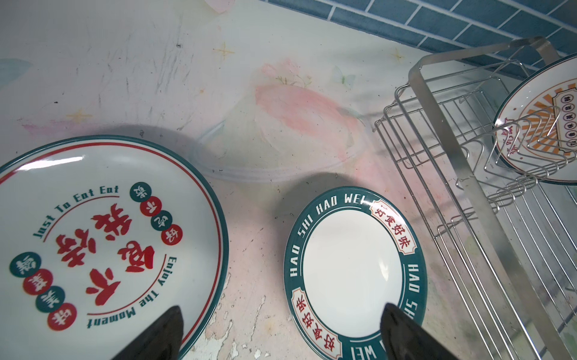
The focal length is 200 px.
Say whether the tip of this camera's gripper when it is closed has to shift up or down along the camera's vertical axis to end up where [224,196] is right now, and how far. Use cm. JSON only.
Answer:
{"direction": "up", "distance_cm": 5.1}

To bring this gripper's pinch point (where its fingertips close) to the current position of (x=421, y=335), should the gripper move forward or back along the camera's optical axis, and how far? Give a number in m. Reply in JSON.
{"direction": "back", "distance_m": 0.021}

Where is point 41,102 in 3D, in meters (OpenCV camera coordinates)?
(-0.263, -0.098, 0.223)

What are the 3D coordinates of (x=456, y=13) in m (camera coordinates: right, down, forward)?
(0.333, -0.327, 0.386)

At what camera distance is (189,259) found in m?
0.19

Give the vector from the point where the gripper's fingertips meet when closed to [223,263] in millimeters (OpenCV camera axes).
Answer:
(-51, 5, 88)

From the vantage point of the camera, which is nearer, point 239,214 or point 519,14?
point 239,214

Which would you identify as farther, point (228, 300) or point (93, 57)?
point (93, 57)

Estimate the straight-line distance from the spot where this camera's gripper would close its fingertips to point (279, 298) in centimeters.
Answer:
15.1

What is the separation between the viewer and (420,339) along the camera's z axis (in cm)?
7.2

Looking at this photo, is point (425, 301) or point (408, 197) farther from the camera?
point (408, 197)

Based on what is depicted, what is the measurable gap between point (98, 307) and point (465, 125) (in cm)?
59.1

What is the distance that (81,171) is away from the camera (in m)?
0.18

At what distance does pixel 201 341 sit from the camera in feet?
0.67

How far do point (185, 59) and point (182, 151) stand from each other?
0.423 ft

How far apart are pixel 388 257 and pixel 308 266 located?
108 millimetres

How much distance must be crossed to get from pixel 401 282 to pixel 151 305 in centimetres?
27.3

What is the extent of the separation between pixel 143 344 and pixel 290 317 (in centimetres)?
19.1

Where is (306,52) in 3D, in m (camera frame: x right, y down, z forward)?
(0.042, -0.223, 0.335)

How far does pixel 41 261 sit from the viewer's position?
0.17m

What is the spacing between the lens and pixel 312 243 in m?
0.26

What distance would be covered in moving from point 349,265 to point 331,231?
4.6 centimetres

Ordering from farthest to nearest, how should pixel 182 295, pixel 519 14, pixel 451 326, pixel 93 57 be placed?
pixel 519 14 > pixel 451 326 > pixel 93 57 > pixel 182 295

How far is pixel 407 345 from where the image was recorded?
0.08 meters

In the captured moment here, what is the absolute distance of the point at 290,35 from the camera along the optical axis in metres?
0.34

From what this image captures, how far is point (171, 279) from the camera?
0.18 metres

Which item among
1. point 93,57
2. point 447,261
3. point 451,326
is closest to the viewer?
point 93,57
